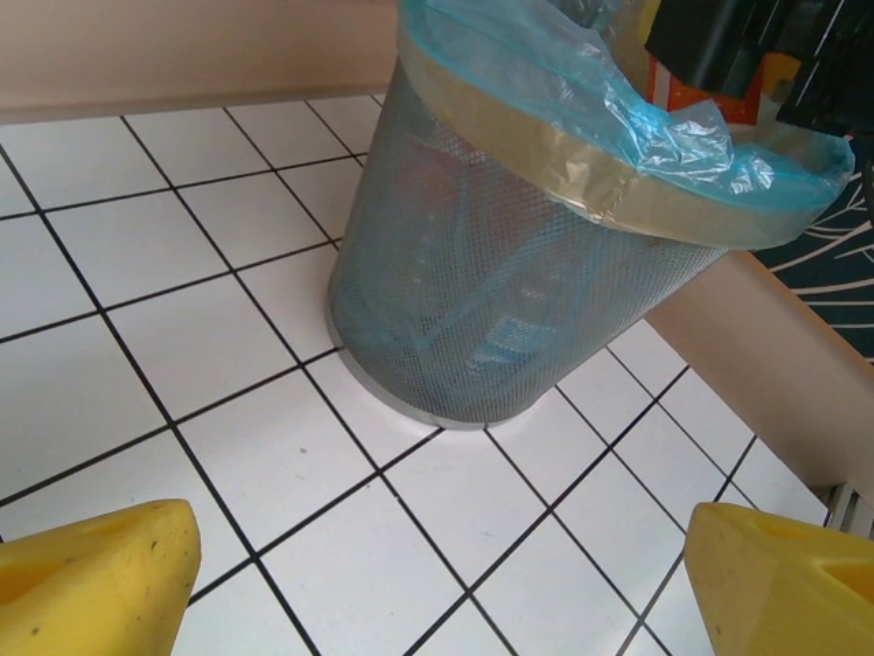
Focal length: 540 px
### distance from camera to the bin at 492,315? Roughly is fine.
~32 cm

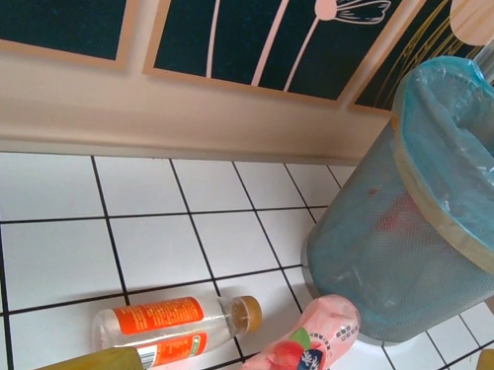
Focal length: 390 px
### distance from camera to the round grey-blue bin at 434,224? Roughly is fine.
~36 cm

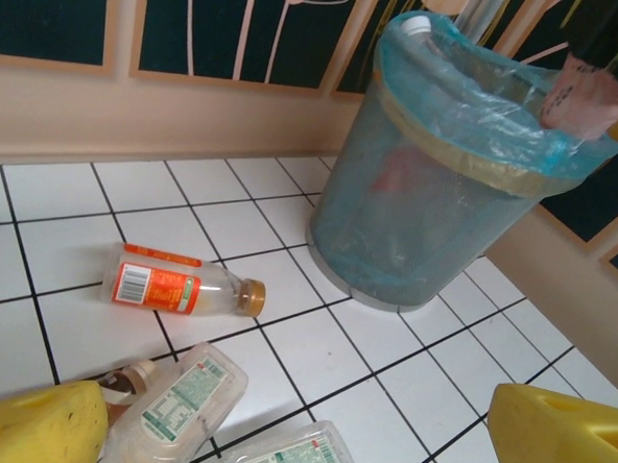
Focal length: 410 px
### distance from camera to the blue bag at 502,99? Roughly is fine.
~35 cm

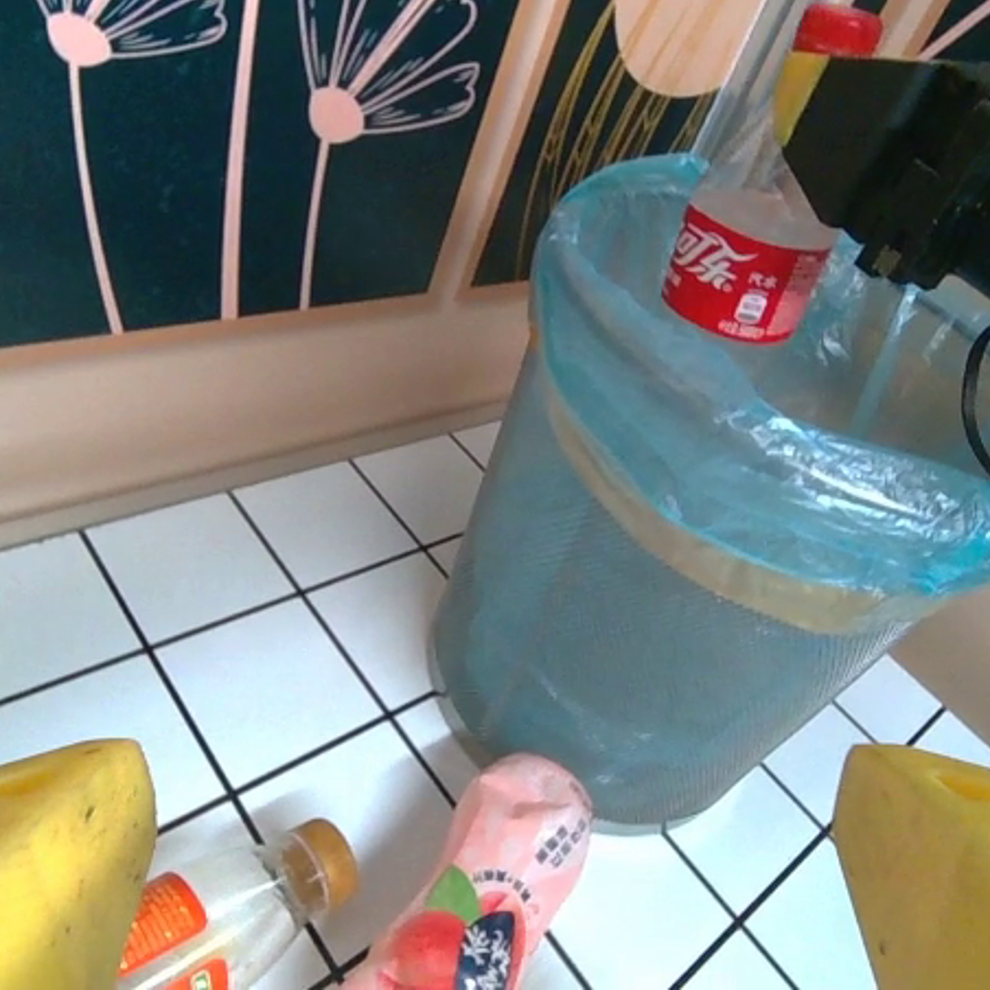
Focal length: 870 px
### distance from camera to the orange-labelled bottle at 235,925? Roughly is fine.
~35 cm

